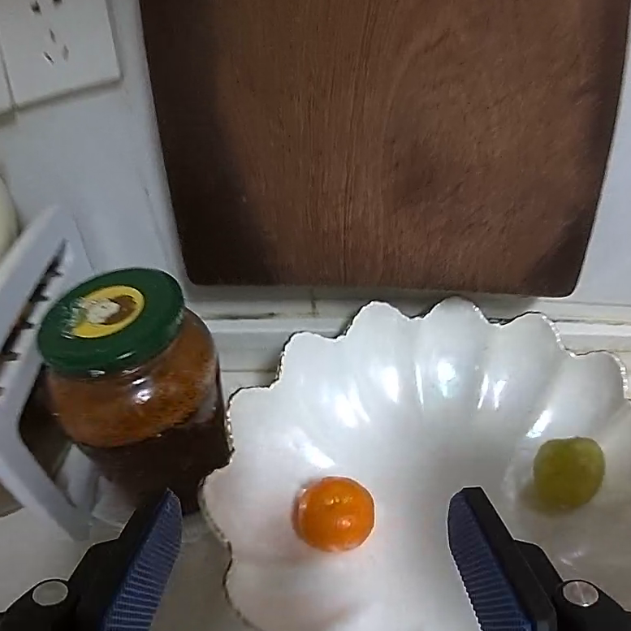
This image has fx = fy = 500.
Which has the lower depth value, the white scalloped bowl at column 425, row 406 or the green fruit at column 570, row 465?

The green fruit sits closer.

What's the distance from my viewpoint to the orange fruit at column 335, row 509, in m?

It's 0.269 metres away.

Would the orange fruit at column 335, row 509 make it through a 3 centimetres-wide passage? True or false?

False.

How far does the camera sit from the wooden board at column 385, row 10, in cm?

About 20.4 centimetres from the camera.

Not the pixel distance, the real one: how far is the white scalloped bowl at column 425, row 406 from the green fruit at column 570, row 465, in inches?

4.6 inches or so.

